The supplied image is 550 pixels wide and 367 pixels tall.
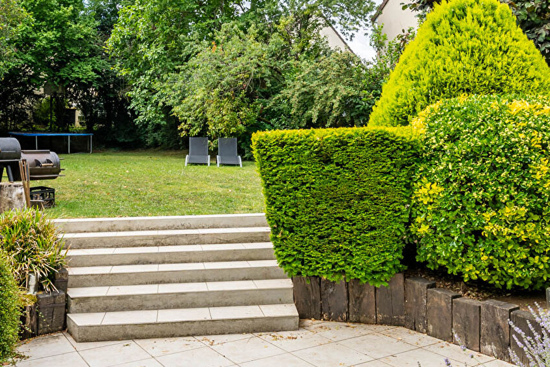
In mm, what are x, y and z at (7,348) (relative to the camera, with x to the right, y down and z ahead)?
(-2026, 1250, 3489)

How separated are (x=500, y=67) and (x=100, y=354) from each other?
4448mm

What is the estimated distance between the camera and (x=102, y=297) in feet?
13.7

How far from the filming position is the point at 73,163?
13.0 m

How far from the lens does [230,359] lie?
3655 millimetres

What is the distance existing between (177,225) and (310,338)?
2.15 meters

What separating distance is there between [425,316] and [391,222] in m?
0.83

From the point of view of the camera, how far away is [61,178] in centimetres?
942

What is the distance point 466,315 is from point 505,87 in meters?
2.28

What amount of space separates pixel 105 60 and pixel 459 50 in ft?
65.2

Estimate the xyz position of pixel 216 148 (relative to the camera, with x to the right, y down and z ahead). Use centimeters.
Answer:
(-177, -102, 1431)

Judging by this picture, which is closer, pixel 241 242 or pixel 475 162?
pixel 475 162

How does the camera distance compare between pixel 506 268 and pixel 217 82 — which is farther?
pixel 217 82

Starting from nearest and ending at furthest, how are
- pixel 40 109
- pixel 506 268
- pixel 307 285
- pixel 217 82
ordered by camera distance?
pixel 506 268, pixel 307 285, pixel 217 82, pixel 40 109

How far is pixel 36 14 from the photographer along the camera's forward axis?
2045 centimetres

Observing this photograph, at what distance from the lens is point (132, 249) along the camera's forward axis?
4.99m

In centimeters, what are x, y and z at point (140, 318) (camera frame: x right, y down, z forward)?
(-116, 116, 409)

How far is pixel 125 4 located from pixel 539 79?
21.3 m

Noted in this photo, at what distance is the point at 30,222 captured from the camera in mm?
4250

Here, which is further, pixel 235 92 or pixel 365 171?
pixel 235 92

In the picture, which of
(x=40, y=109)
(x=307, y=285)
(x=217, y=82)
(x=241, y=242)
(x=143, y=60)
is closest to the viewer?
(x=307, y=285)

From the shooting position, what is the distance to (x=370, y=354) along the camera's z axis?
386 cm

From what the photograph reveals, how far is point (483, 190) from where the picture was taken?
3908mm
